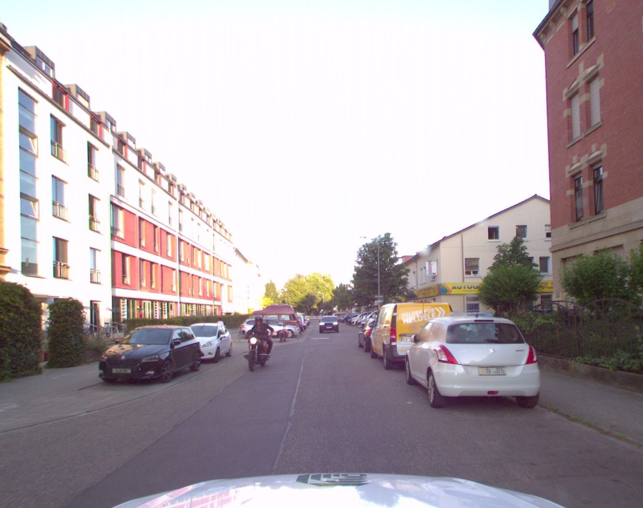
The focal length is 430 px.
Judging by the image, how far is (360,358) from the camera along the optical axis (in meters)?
14.9

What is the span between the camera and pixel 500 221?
3970cm

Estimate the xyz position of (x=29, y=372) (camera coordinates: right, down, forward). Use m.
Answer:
(-8.33, 3.35, 12.04)

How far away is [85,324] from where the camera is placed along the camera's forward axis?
1564cm

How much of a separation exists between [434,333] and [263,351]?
25.2ft

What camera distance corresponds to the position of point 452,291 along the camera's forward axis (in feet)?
128

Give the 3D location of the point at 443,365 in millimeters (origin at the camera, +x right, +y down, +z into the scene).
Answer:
(1921, 1739, 6586)

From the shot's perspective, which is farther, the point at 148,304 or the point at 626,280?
the point at 148,304

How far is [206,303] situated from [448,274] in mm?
32636

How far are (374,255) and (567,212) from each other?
76.9 feet

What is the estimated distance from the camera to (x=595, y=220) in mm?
18153

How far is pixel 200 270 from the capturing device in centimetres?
5532

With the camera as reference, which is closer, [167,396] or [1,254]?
[167,396]

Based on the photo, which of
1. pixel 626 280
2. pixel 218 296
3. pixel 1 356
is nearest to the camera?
pixel 626 280

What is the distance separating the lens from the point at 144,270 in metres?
38.1

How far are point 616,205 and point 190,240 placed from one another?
44.0m

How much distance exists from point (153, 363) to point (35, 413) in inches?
127

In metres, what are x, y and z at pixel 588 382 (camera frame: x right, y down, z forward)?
(5.32, 2.52, 8.26)

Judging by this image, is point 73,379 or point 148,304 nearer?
point 73,379

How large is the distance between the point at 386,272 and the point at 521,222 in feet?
42.7

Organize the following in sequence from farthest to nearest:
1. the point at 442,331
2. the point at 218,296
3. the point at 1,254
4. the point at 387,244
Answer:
1. the point at 218,296
2. the point at 387,244
3. the point at 1,254
4. the point at 442,331

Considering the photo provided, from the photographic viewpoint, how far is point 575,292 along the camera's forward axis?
357 inches

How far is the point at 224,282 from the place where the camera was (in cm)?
6824
